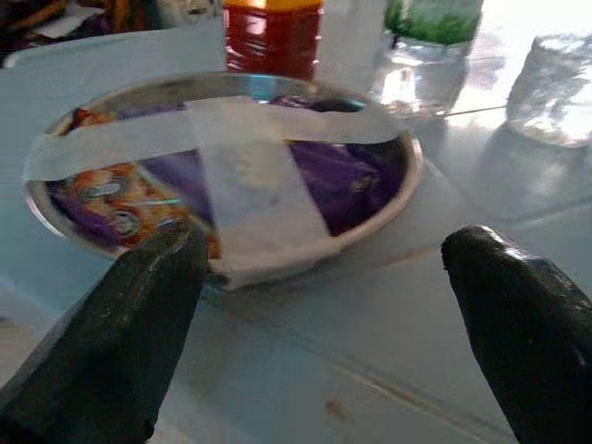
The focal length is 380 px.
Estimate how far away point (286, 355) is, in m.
0.118
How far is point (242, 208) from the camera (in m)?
0.138
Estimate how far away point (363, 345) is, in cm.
12.8
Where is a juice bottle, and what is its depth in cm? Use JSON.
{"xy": [272, 34], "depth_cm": 23.4}
